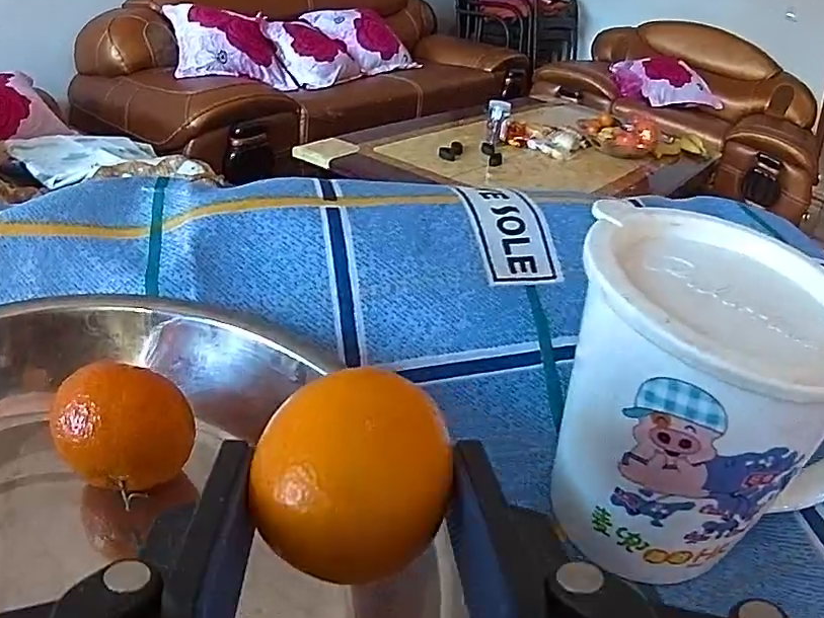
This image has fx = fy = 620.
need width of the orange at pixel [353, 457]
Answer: 3.4 cm
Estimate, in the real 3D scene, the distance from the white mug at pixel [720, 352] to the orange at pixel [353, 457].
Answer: 8.9 cm
